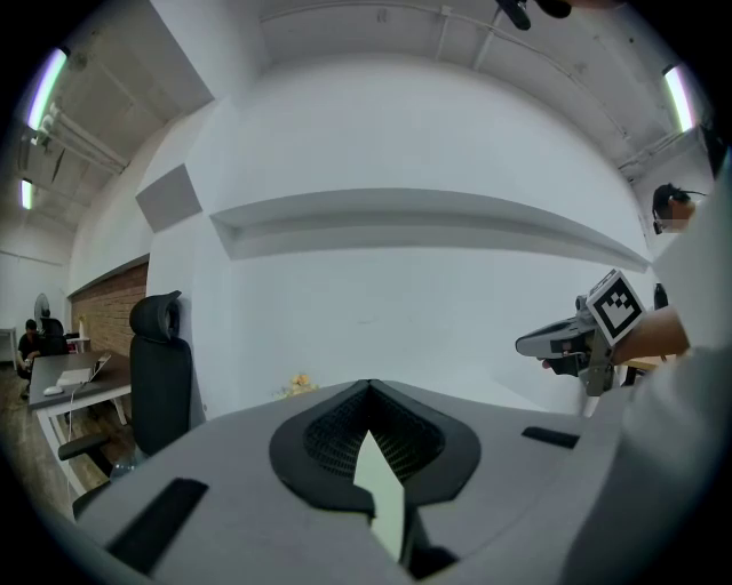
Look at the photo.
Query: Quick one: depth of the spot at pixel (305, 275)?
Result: It's about 64.9 cm away.
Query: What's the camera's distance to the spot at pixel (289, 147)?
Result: About 52.6 cm from the camera.
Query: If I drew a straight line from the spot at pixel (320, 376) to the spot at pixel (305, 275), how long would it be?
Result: Straight line: 39.4 cm.
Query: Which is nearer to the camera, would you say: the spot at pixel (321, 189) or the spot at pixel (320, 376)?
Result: It's the spot at pixel (321, 189).
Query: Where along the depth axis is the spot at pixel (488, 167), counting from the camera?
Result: Estimated at 52.7 cm.
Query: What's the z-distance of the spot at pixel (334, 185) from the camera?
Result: It's about 51.0 cm away.
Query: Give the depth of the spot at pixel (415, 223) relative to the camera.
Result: It's about 67.6 cm away.
